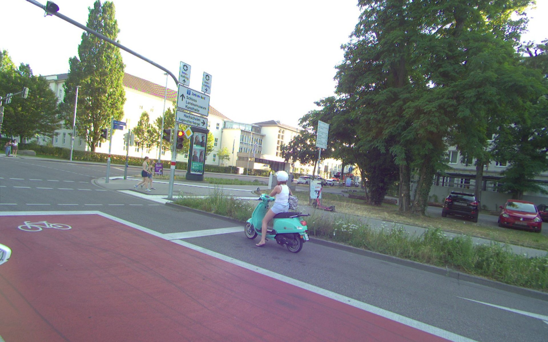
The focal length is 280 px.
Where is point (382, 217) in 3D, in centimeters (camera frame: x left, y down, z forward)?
(-465, 160, 1219)

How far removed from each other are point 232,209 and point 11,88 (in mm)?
43829

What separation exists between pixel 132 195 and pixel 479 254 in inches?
492

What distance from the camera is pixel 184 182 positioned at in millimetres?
22603

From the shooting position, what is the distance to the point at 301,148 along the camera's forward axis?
127 ft

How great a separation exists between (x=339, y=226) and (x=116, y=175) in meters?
21.5

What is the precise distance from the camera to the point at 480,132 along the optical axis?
14.9 metres

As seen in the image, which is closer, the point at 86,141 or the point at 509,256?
the point at 509,256

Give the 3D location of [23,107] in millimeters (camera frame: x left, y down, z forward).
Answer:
(31431, -8572, 35138)

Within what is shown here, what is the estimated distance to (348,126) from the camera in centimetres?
1920

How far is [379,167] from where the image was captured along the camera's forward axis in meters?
19.7

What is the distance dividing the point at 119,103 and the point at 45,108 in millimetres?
9012

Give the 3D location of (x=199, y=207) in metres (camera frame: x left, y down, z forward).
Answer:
(2.85, 1.03, 10.58)

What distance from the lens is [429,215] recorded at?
57.8 feet

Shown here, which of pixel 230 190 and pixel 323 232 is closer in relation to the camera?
pixel 323 232

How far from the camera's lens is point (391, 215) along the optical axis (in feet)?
42.3

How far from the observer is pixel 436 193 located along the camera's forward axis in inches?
1265

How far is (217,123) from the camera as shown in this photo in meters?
75.0

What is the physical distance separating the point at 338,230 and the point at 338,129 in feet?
40.3

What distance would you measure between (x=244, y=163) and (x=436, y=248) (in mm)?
60767

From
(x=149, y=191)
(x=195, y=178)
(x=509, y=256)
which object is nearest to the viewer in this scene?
(x=509, y=256)

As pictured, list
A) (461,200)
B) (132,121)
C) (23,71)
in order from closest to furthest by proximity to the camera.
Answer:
(461,200) → (23,71) → (132,121)

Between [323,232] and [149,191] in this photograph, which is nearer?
[323,232]
